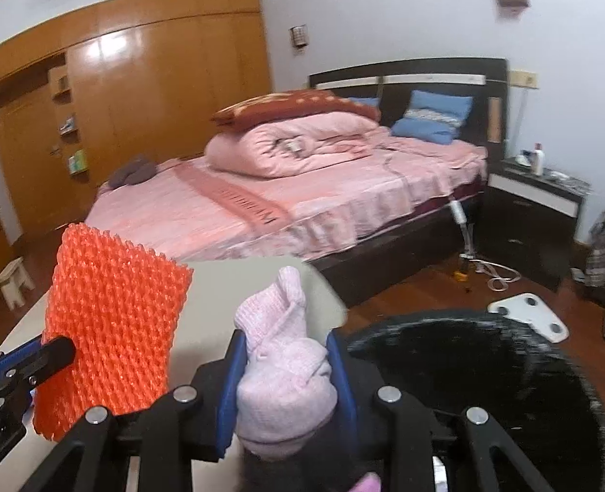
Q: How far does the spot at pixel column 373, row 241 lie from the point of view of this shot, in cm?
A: 105.9 centimeters
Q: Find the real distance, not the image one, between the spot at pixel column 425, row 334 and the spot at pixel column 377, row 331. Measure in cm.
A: 5.6 centimeters
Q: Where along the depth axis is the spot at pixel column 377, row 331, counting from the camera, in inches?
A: 11.3 inches
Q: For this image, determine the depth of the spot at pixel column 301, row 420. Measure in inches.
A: 3.3 inches
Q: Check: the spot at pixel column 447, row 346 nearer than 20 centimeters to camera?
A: no
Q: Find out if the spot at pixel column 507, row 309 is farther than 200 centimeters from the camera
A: no
